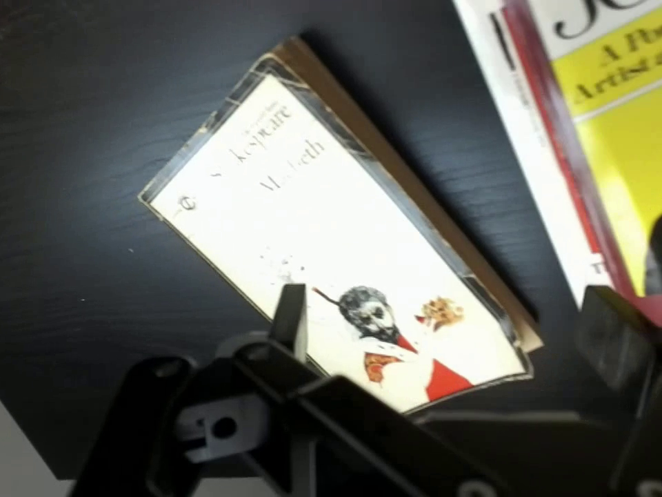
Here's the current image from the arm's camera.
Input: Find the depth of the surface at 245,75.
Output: From the viewpoint of this photo, the surface at 245,75 is 19.9 cm away.
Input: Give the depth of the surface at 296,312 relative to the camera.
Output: From the viewpoint of this photo, the surface at 296,312 is 13.6 cm away.
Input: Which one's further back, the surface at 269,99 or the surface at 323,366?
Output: Depth comparison of the surface at 269,99 and the surface at 323,366: the farther is the surface at 323,366.
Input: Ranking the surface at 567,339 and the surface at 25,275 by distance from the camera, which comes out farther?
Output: When the surface at 567,339 and the surface at 25,275 are compared by camera distance, the farther is the surface at 25,275.
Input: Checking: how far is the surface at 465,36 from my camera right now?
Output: From the lens, the surface at 465,36 is about 18.9 cm away.
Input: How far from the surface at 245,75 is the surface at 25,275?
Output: As the crow flies, the surface at 25,275 to the surface at 245,75 is 20.2 cm.
